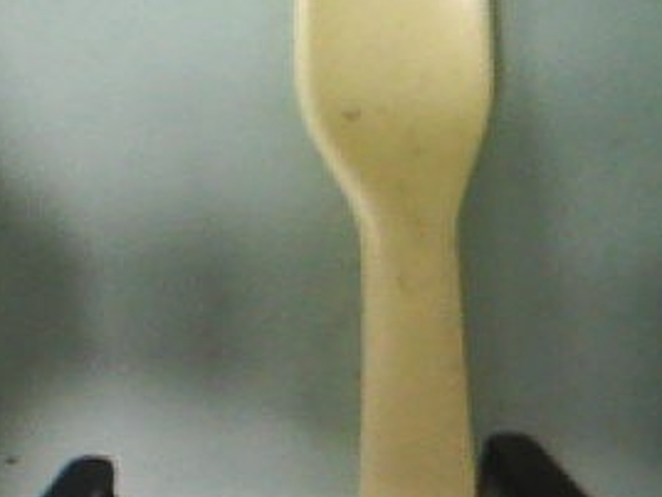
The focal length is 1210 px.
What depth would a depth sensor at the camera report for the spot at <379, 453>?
around 6.3 inches
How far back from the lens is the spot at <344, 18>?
around 6.1 inches
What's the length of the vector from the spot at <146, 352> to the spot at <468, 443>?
around 1.7 inches
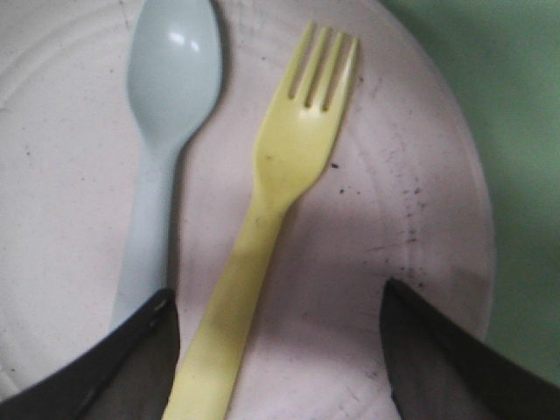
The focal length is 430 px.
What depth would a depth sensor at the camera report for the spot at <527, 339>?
around 5.9 inches
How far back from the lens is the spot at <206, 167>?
around 6.0 inches
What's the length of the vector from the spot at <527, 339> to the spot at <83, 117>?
around 6.8 inches
